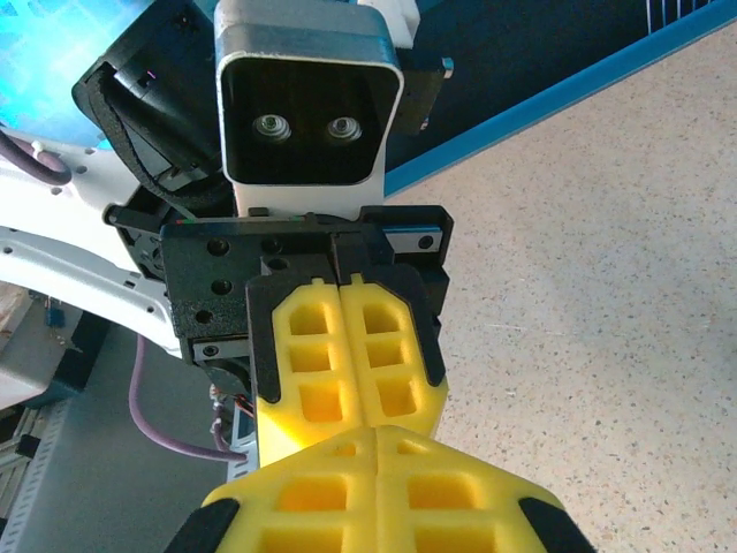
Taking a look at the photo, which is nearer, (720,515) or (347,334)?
(347,334)

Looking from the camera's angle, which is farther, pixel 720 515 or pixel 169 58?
pixel 720 515

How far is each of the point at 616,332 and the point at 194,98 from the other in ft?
1.176

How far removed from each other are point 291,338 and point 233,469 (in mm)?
427

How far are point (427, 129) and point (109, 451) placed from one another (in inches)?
25.06

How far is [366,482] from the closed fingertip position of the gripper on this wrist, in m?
0.026

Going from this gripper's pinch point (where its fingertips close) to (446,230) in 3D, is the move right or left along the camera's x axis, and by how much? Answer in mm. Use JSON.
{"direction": "right", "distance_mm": 28}

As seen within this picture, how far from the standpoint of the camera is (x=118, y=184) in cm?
27.2

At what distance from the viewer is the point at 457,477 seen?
7.0cm

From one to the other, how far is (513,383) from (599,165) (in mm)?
272

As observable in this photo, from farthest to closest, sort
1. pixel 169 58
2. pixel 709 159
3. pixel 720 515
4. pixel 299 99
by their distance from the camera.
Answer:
1. pixel 709 159
2. pixel 720 515
3. pixel 169 58
4. pixel 299 99

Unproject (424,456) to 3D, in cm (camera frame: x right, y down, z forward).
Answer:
(0.9, 3.0, 7.6)

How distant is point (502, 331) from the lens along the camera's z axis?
16.78 inches

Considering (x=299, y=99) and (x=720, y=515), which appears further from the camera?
(x=720, y=515)

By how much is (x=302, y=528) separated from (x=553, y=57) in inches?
27.40

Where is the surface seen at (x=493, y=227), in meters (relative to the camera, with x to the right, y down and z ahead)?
(0.140, -0.061, 0.512)

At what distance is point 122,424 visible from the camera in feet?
2.085

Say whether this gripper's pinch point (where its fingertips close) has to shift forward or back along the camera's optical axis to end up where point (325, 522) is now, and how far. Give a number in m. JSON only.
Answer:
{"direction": "back", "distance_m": 0.035}

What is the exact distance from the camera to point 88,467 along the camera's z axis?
61.9cm

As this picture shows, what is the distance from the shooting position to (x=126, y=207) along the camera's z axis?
258mm

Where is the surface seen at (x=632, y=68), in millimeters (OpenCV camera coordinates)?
(332, -269, 564)

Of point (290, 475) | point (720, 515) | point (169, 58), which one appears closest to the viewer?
point (290, 475)

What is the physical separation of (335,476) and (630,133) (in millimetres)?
557

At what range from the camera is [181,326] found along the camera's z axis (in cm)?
15.4

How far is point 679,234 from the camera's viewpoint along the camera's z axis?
1.313ft

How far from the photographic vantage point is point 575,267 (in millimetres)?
431

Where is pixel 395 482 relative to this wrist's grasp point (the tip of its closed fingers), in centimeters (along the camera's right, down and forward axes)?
(0.2, -0.4, -2.6)
